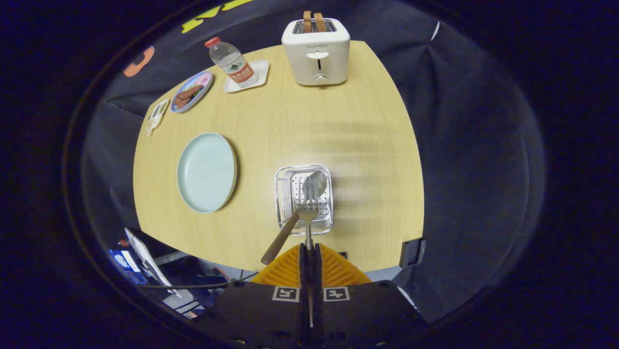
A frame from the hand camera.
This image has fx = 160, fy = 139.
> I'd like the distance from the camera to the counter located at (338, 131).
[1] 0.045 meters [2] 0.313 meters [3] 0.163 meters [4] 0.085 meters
[2] 0.313 meters
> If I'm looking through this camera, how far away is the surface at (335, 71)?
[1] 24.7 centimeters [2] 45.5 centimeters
[1] 24.7 centimeters
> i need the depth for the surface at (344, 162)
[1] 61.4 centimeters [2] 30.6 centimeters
[2] 30.6 centimeters
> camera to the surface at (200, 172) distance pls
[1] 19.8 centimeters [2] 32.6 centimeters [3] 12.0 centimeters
[2] 32.6 centimeters
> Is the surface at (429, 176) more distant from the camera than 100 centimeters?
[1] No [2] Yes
[1] No
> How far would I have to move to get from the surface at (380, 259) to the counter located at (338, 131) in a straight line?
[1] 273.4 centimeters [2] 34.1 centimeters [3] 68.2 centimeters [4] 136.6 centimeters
[2] 34.1 centimeters
